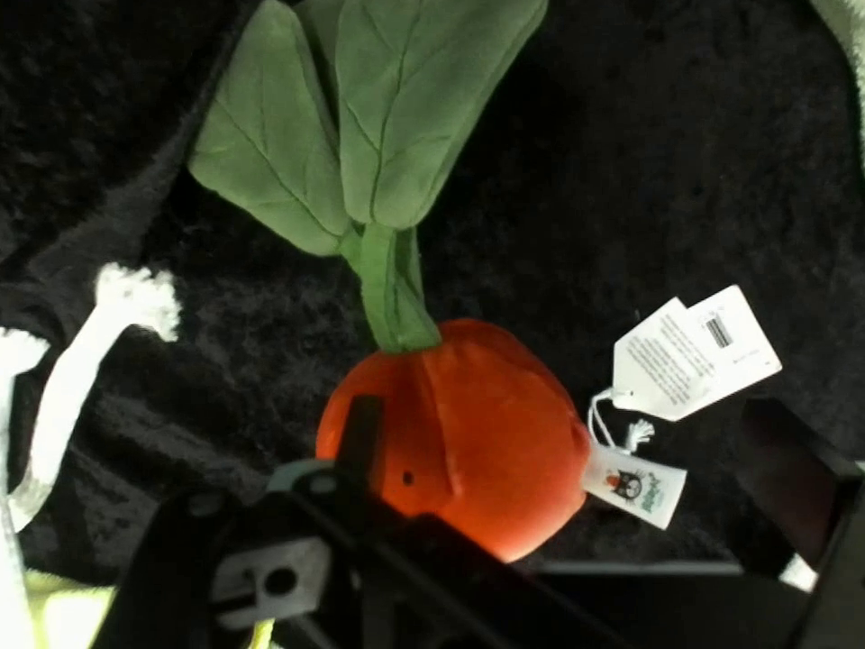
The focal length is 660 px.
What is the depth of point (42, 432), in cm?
24.7
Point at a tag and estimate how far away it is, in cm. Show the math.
Pixel: (662, 354)
Endpoints: (616, 407), (709, 335)
Apparent size = √((709 - 616)² + (407 - 335)²) = 118 px
True size ≈ 4.0 cm
Distance from the camera = focal length · true size / apparent size = 660 · 4.0 / 118 = 22.4 cm
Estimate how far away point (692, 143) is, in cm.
21.4
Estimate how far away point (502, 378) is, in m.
0.18
